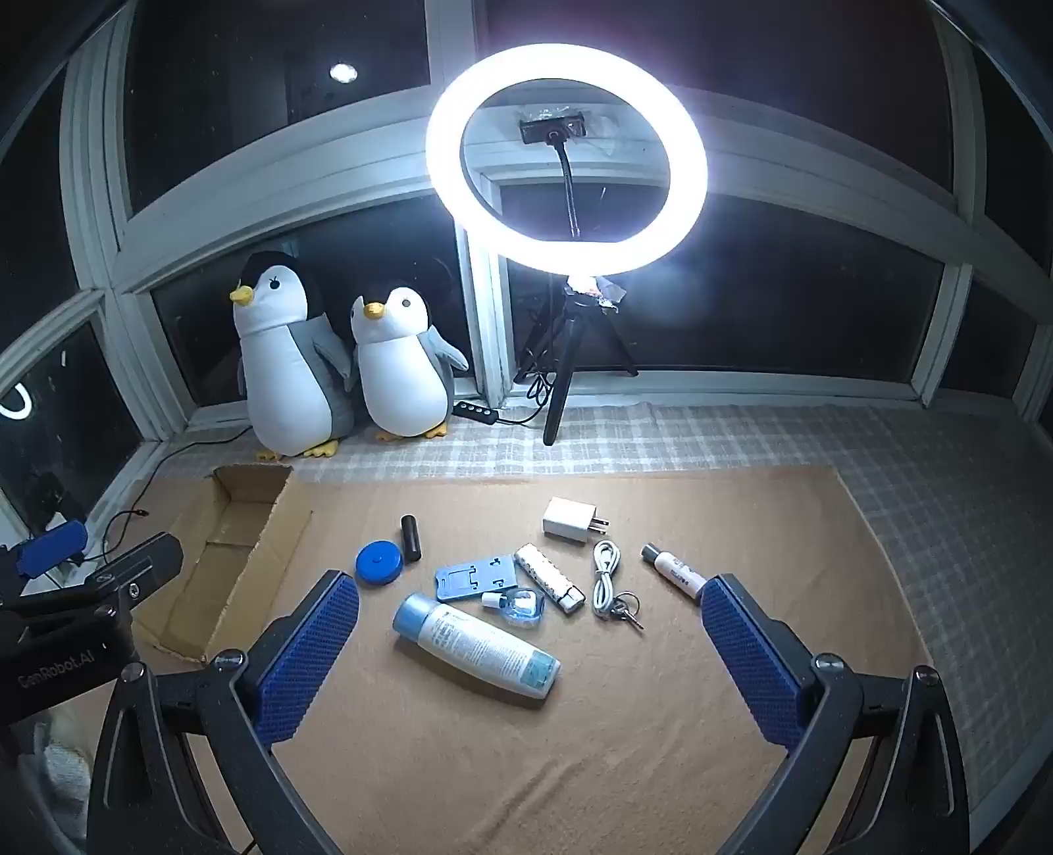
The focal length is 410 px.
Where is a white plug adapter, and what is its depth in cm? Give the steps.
Location: (572, 521)
Opposite edges: (543, 514), (607, 528)
Apparent size = √((607 - 543)² + (528 - 514)²) = 66 px
Actual size ≈ 7.0 cm
Depth = focal length · actual size / apparent size = 410 · 7.0 / 66 = 43.5 cm
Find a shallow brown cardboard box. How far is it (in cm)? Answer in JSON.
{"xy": [239, 523], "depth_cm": 43.2}
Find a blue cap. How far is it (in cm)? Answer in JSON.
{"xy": [414, 610], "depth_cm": 32.0}
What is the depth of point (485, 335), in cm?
52.4
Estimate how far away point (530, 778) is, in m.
0.233
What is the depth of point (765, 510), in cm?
41.0
